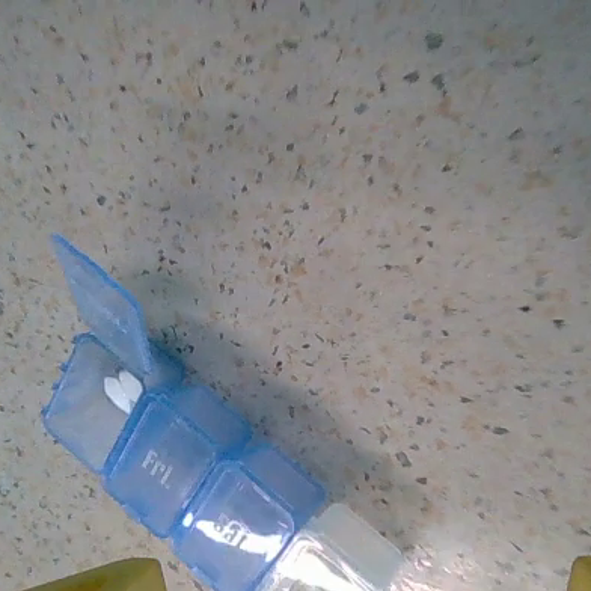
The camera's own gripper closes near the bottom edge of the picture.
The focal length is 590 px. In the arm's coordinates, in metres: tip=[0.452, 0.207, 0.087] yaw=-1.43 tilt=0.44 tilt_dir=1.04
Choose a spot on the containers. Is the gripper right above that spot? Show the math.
Containers: at (196, 492)
Going straight down, the gripper lands at: (455, 449)
Gap right in the image: about -0.067 m
Gap up in the image: about -0.013 m
Image right, in the arm's axes = (cos(yaw), sin(yaw)) = (cos(-1.43), sin(-1.43)) = (0.140, -0.990)
Image up, in the arm's axes = (-sin(yaw), cos(yaw)) = (0.990, 0.140)
Move = gap right * image right + gap up * image up = -0.067 * (0.140, -0.990) + (-0.013) * (0.990, 0.140) = (-0.022, 0.065) m
New position = tip + move = (0.452, 0.207) + (-0.022, 0.065) = (0.430, 0.272) m
Length of the move = sqrt((-0.022)^2 + 0.065^2) = 0.069 m
Lined up (within 0.02 m)? 0.069 >= 0.02, so no
